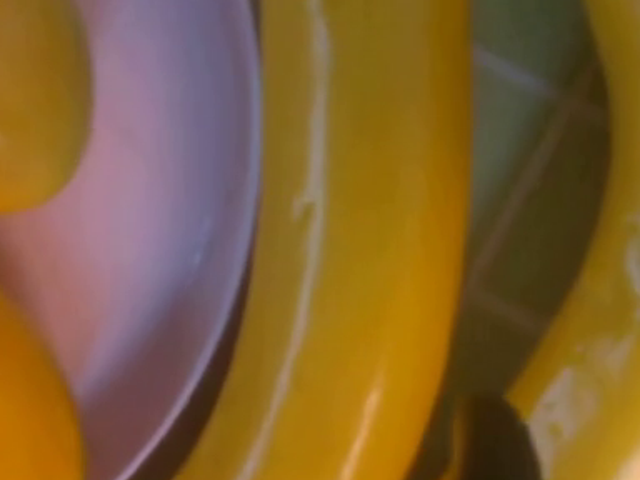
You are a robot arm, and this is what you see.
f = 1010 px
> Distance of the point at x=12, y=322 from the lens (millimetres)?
That's 209 millimeters.
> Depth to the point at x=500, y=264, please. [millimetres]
I'd say 208 millimeters.
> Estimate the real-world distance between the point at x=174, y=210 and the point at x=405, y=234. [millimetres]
Looks like 59 millimeters.
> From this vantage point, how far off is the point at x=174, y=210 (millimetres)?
Somewhere near 217 millimeters.
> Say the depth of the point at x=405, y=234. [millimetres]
I'd estimate 182 millimeters.
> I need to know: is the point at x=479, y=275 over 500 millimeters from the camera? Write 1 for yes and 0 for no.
0
